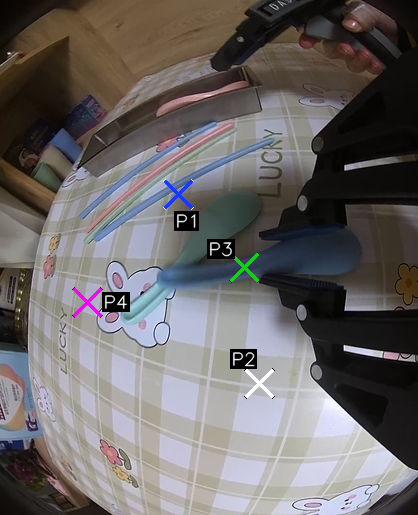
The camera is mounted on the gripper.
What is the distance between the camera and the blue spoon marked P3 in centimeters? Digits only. 13.1
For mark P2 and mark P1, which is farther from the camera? mark P1
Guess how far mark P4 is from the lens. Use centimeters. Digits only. 18.9
